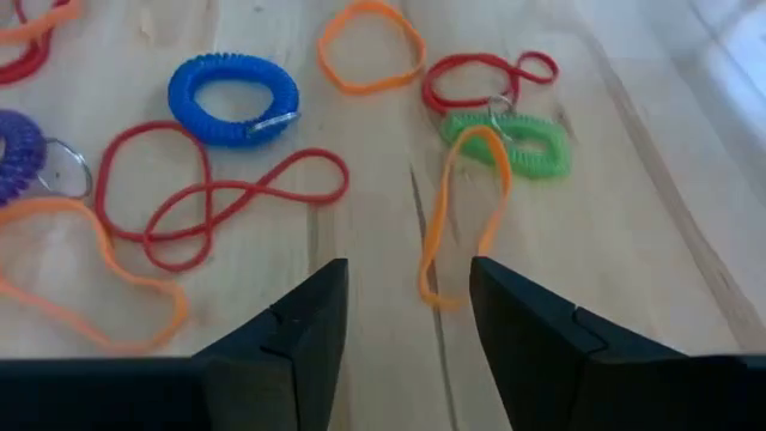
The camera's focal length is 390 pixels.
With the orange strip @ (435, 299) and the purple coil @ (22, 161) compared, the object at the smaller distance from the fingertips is the orange strip.
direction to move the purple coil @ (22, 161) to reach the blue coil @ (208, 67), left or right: right
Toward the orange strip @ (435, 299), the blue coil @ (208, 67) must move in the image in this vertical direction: down.
